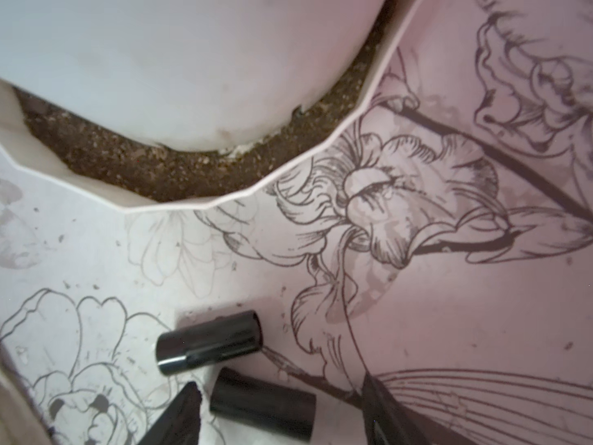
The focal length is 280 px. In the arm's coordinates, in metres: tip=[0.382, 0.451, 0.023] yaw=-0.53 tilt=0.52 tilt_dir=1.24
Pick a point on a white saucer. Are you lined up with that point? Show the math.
White saucer: pixel (192, 204)
Spot straight below the gripper: (277, 397)
Error right in the image ~ -0.027 m
Error up in the image ~ 0.060 m
Image right, in the arm's axes = (cos(yaw), sin(yaw)) = (cos(-0.53), sin(-0.53)) = (0.863, -0.506)
Image up, in the arm's axes = (-sin(yaw), cos(yaw)) = (0.506, 0.863)
Move = error right * image right + error up * image up = -0.027 * (0.863, -0.506) + 0.060 * (0.506, 0.863) = (0.007, 0.065) m
Target = tip + move = (0.382, 0.451) + (0.007, 0.065) = (0.389, 0.516) m
Distance to move = sqrt(0.007**2 + 0.065**2) = 0.065 m
Lined up (within 0.02 m)? 0.065 >= 0.02, so no
